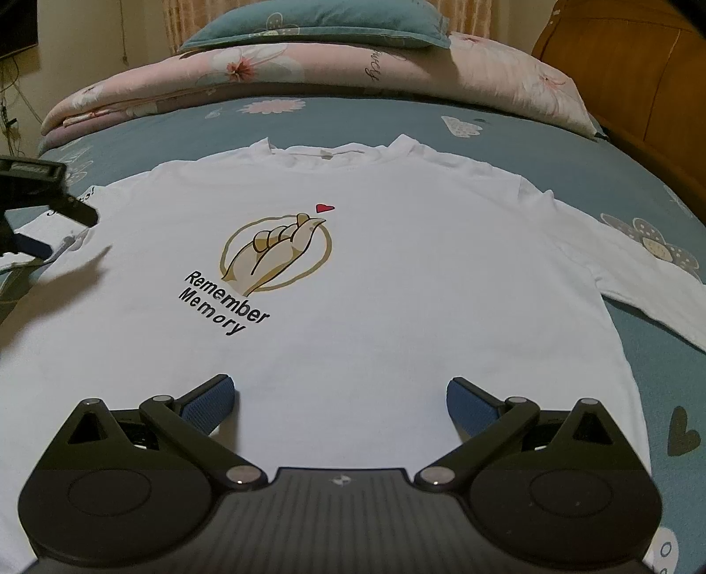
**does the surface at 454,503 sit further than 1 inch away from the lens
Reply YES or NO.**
YES.

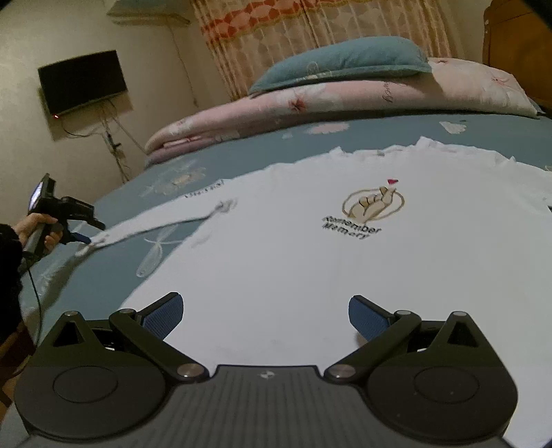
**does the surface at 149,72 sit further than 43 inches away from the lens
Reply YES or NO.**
YES.

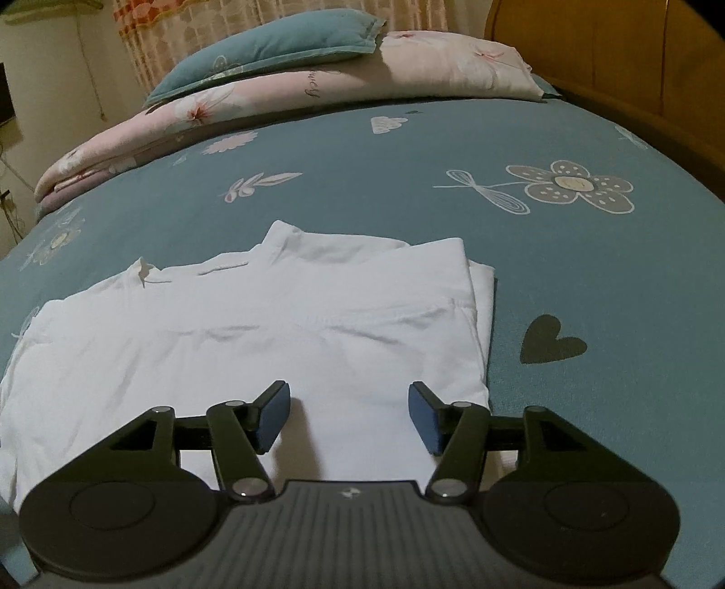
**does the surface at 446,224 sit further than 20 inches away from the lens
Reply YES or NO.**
NO.

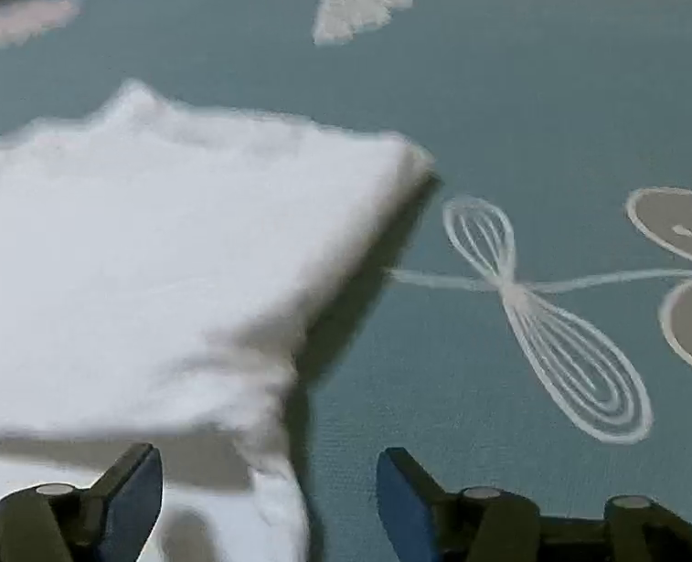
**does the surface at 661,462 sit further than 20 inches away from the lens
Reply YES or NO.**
NO.

